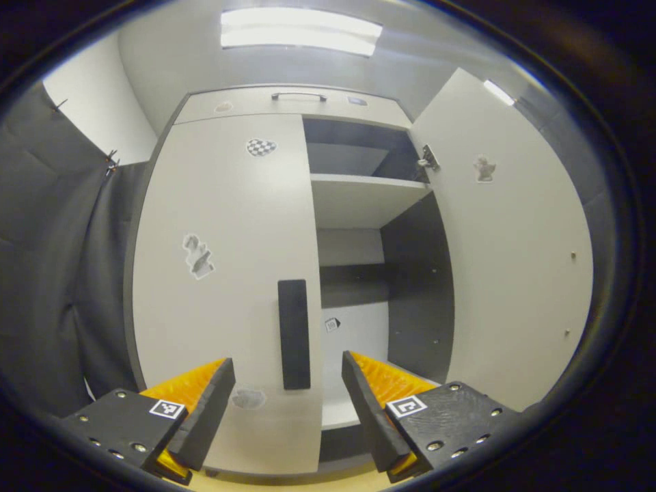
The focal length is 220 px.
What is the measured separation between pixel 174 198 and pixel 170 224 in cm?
5.0

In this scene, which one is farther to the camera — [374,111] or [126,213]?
[126,213]

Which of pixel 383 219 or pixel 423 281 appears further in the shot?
pixel 383 219

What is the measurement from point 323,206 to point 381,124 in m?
0.267

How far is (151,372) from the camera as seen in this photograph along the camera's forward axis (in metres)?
0.189

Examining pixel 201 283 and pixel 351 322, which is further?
pixel 351 322

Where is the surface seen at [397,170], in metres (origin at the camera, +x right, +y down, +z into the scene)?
(0.197, -0.230, 0.547)

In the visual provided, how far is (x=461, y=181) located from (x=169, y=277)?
518 millimetres

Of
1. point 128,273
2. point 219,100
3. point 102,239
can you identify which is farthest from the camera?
point 102,239

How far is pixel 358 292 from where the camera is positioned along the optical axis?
61.5cm

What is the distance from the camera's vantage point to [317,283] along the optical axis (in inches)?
11.09

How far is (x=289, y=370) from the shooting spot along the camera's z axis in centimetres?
21.3

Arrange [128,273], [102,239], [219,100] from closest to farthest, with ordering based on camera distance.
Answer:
[128,273]
[219,100]
[102,239]

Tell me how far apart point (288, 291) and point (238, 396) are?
7.64 inches

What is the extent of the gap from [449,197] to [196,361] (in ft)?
1.752

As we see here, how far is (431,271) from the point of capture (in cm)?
46.1

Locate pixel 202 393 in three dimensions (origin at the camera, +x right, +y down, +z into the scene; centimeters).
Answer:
(-6.1, 9.0, 7.6)

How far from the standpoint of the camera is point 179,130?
0.307 meters

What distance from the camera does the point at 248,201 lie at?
0.964 feet

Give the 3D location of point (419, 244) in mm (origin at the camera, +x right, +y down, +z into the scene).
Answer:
(226, -4, 502)

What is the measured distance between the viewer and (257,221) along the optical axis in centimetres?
28.8

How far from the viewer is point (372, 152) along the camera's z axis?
53.9 centimetres

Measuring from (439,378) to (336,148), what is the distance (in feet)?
2.217
